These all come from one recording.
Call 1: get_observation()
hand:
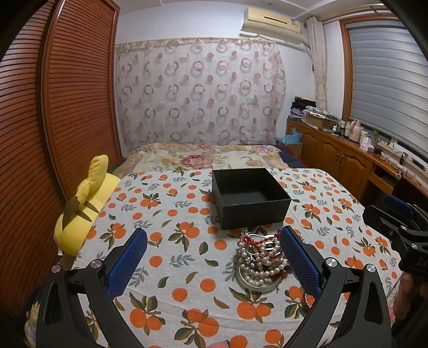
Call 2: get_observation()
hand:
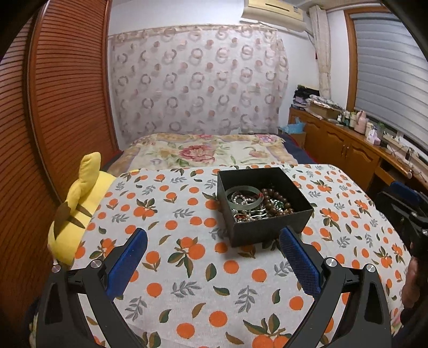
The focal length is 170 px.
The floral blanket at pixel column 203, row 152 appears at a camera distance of 118 cm.
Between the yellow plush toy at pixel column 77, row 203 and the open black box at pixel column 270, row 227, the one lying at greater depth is the yellow plush toy.
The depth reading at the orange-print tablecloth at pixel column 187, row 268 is 20 cm.
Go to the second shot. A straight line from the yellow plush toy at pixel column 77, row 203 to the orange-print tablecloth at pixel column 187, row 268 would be 42 cm long.
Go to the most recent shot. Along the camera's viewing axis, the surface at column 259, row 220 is 20 cm out.
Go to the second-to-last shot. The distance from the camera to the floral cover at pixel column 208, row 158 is 130 cm.
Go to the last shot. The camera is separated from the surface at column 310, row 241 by 23 cm.
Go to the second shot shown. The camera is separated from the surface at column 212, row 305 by 16 cm.
